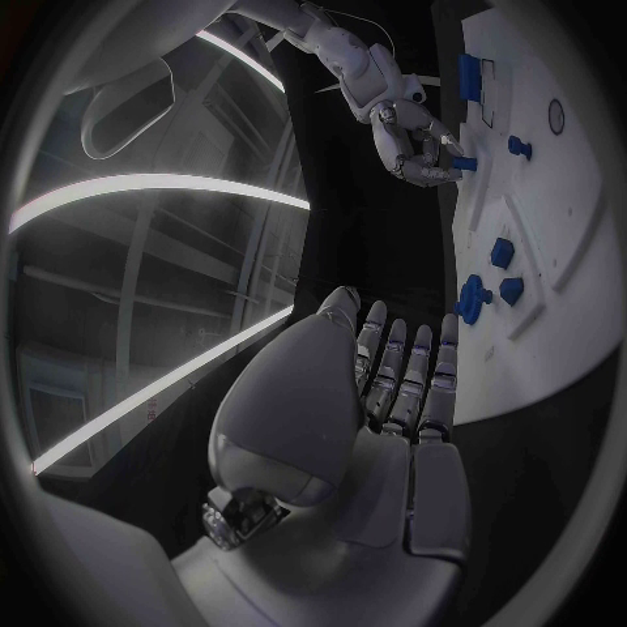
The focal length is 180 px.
Operator: Which is at less depth: the spot at pixel (174,286) or the spot at pixel (250,293)?
Robot: The spot at pixel (174,286), it seems.
Operator: What is the Euclidean distance between the spot at pixel (163,383) and the spot at pixel (174,286)?
Robot: Best guess: 3.4 feet.
Operator: Say the depth of the spot at pixel (163,383).
Robot: The depth is 3.6 feet.
Operator: Please identify which of the spot at pixel (175,179) and the spot at pixel (207,158) is nearest the camera.
Robot: The spot at pixel (175,179), it seems.
Operator: Estimate the camera's range to the spot at pixel (195,345).
Robot: About 7.1 feet from the camera.
Operator: the depth at the spot at pixel (217,222)?
Robot: The spot at pixel (217,222) sits about 6.4 feet away.
Operator: I'd like to know the distance between the spot at pixel (175,179) and the spot at pixel (207,158).
Robot: 3.6 feet or so.
